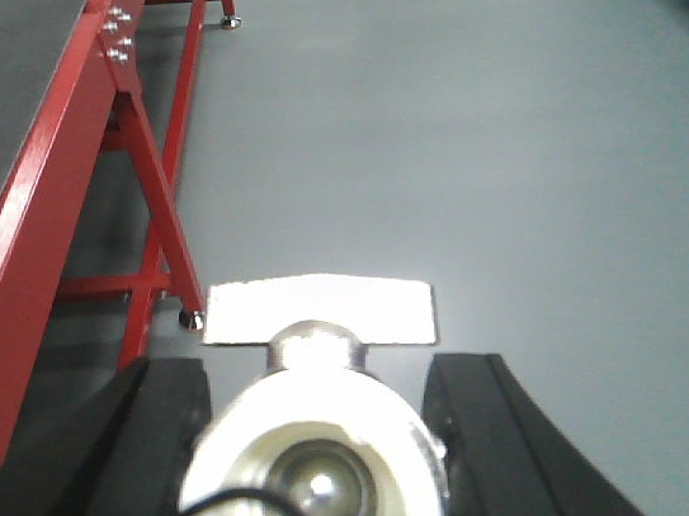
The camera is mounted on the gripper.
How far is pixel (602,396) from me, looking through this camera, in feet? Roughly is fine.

approximately 4 feet

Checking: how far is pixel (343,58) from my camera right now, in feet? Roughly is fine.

approximately 7 feet

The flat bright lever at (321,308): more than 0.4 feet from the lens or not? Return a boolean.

true

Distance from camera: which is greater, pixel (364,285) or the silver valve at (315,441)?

pixel (364,285)

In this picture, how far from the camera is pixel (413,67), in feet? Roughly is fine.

approximately 7 feet

